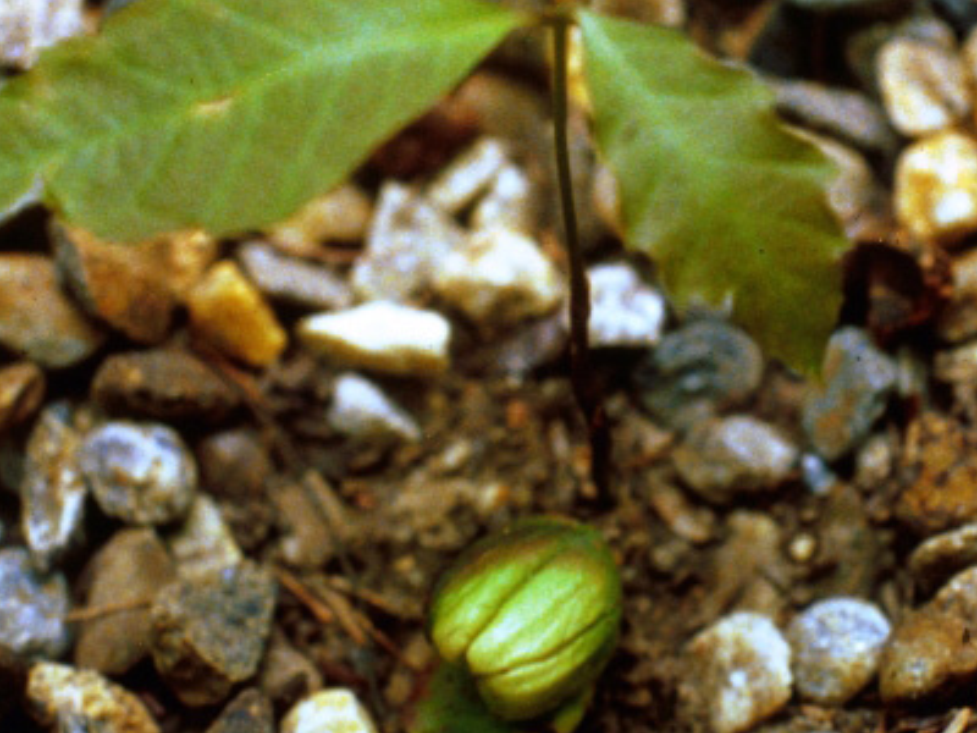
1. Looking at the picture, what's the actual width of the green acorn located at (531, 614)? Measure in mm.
19
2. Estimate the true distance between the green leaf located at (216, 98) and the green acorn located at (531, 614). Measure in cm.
6.4
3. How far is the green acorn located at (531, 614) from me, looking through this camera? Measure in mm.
193
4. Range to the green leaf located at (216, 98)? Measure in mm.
174
